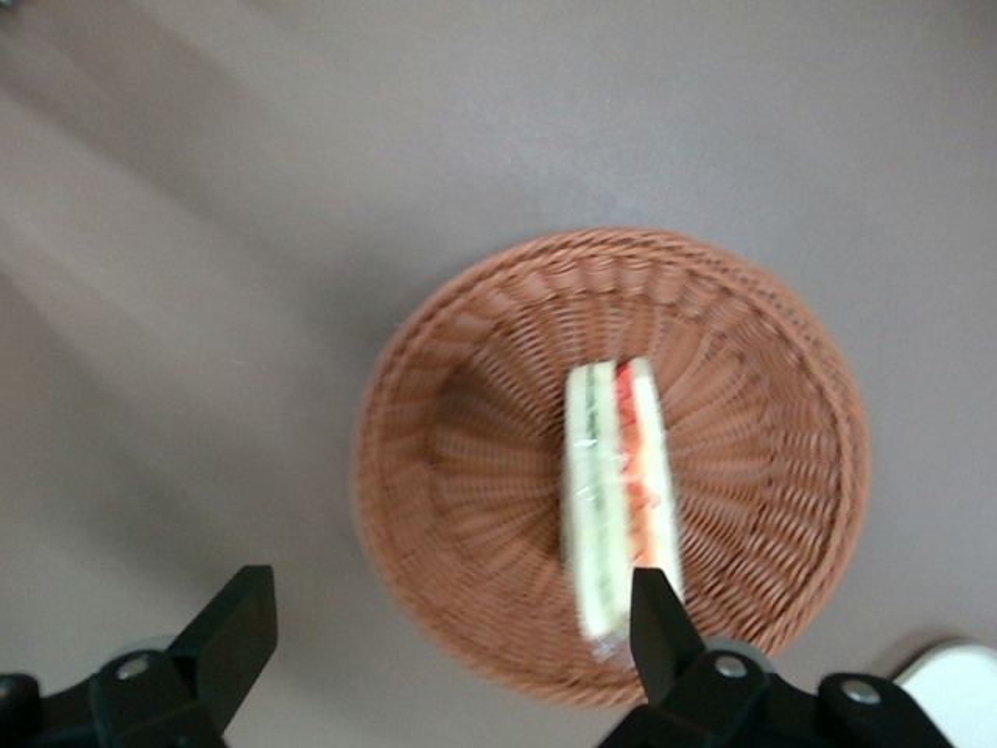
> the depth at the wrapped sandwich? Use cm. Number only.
30.4
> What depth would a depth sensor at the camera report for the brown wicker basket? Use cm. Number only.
39.2
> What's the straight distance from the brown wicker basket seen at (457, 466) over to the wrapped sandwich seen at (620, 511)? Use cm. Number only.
12.5
